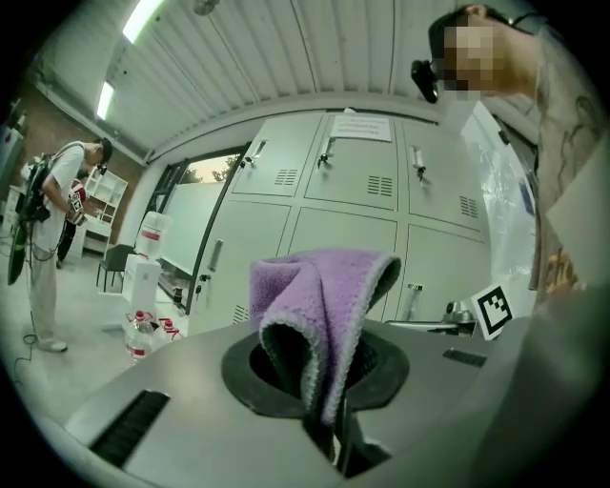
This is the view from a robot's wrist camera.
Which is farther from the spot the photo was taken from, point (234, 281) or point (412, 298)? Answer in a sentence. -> Point (234, 281) is more distant.
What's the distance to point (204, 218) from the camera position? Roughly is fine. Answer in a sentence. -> Point (204, 218) sits about 161 cm away.
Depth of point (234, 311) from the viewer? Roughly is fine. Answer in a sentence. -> It's roughly 37 cm from the lens.
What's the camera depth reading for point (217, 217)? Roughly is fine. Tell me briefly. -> 47 cm, roughly.
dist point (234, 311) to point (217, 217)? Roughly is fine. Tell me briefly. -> Estimated: 33 cm.
